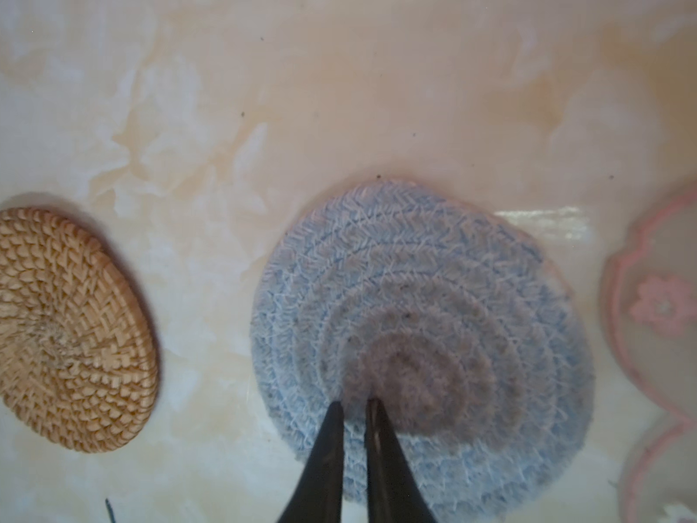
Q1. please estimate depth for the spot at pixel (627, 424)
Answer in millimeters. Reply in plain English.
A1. About 85 mm.

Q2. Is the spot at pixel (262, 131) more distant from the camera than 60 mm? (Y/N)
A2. Y.

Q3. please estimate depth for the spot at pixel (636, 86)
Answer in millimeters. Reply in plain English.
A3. 67 mm or so.

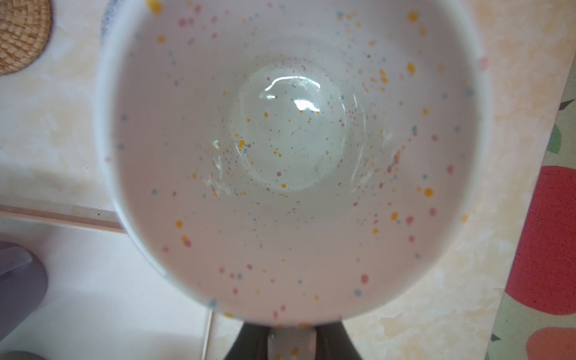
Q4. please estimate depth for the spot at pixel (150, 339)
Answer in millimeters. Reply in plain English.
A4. About 211 mm.

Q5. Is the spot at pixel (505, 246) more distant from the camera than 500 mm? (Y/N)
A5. N.

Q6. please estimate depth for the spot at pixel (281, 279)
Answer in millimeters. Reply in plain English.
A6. 70 mm or so.

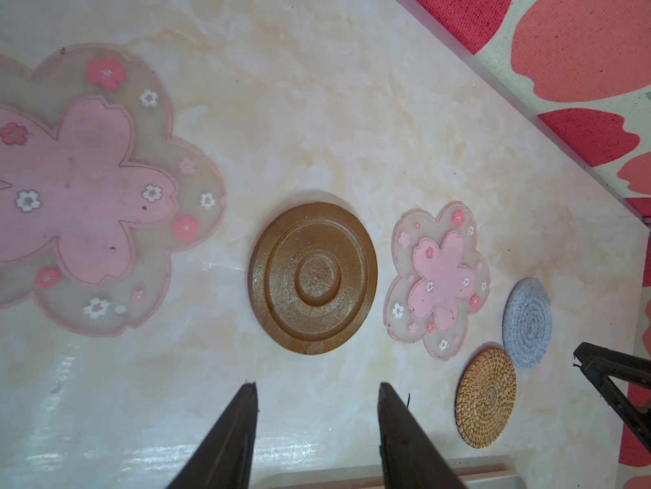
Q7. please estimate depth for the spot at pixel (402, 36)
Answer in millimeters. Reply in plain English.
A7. About 256 mm.

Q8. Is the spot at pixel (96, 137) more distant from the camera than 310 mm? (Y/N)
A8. N.

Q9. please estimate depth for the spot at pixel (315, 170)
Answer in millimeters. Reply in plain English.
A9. 219 mm or so.

